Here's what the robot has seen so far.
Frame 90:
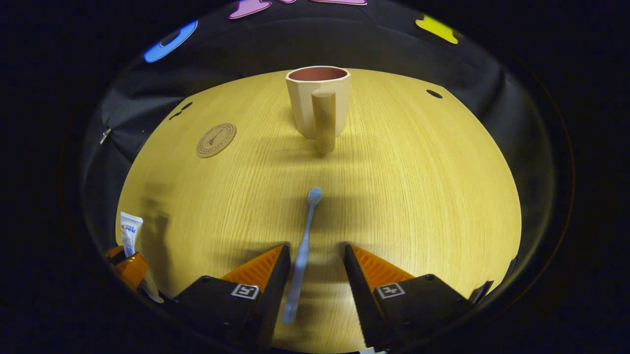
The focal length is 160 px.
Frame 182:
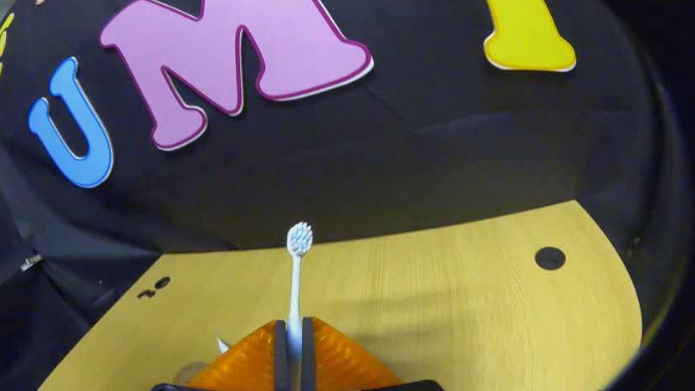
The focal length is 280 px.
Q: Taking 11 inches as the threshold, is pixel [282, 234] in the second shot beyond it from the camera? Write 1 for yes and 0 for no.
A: 1
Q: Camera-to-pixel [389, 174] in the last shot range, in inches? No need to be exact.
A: Around 16 inches
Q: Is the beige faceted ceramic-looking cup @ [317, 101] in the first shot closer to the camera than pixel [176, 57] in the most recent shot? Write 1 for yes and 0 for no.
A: 1
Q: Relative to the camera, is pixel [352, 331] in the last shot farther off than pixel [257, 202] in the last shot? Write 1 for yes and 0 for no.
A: 0
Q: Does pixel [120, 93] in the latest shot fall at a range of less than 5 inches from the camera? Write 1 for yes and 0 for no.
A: 0
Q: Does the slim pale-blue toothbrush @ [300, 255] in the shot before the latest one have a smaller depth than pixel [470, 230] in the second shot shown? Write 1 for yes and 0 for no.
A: 1
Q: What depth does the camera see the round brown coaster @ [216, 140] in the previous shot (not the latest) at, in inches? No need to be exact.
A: Around 9 inches
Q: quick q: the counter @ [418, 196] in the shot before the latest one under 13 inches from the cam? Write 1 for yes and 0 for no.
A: 1
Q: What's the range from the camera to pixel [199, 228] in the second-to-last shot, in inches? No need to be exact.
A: Around 6 inches
